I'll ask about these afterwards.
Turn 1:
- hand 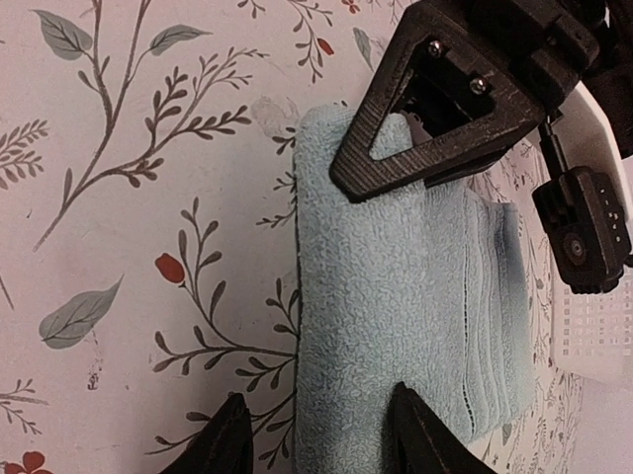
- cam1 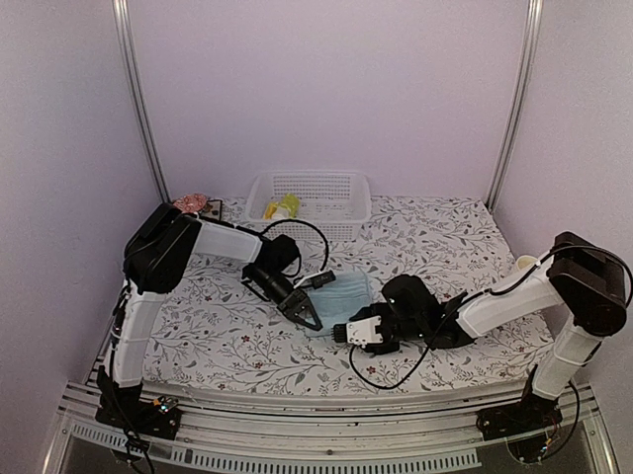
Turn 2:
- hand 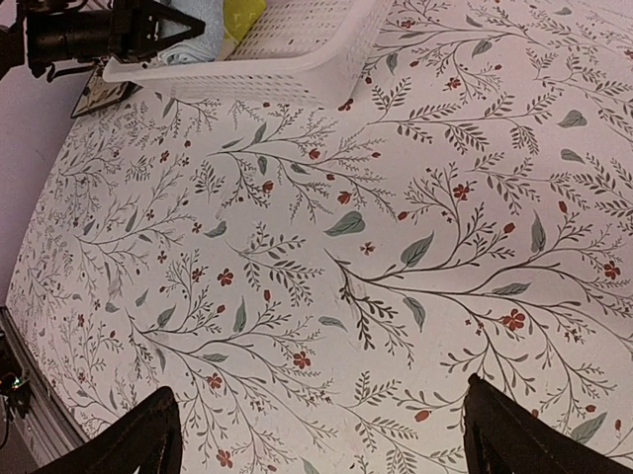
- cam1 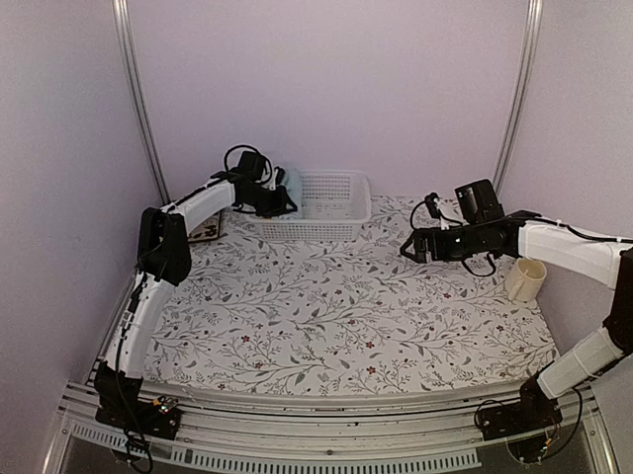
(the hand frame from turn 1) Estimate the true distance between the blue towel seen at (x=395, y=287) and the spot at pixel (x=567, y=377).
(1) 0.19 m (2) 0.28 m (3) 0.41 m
3
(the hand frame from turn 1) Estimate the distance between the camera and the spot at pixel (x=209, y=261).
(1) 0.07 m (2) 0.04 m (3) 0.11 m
3
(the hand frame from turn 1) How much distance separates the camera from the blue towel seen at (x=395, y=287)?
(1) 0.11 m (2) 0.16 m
1
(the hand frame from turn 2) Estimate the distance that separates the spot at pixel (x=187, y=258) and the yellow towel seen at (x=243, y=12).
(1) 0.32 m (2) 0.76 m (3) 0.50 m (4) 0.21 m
1
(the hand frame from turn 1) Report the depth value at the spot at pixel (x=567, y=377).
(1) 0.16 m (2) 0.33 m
2
